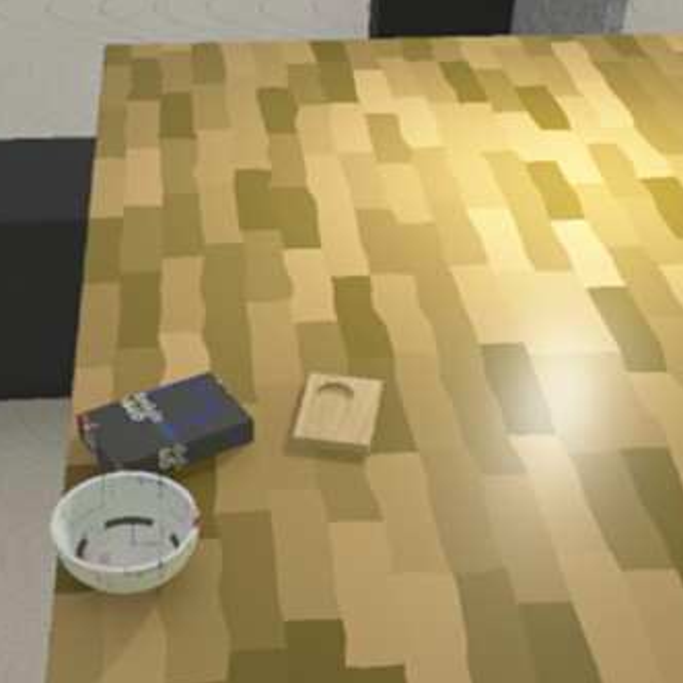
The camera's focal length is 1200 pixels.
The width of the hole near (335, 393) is 3 centimetres.
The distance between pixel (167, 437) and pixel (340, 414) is 16 centimetres.
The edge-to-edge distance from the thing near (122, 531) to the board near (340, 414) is 14 centimetres.
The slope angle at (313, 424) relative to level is 0°.
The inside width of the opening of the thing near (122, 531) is 10 centimetres.
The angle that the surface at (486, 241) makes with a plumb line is 90°.
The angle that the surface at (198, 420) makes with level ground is 0°.
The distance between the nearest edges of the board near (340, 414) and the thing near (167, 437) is 3 centimetres.
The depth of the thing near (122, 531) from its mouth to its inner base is 4 centimetres.
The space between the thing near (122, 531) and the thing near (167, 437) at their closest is 4 centimetres.
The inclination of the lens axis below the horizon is 34°.
